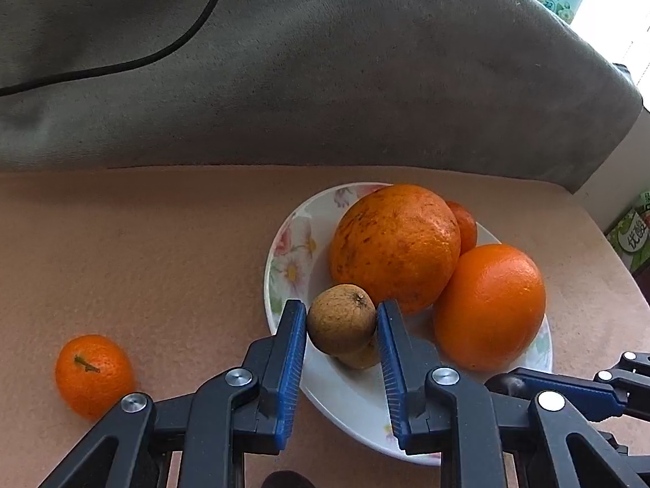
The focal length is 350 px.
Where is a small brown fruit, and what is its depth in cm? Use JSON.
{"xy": [340, 315], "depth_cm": 11.5}
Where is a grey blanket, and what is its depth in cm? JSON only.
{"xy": [353, 39], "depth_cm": 17.1}
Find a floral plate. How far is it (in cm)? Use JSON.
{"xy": [350, 398], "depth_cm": 13.8}
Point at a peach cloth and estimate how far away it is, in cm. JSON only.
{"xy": [45, 256], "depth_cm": 14.3}
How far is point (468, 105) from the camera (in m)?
0.25
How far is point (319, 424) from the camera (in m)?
0.14
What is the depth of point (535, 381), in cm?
12.2
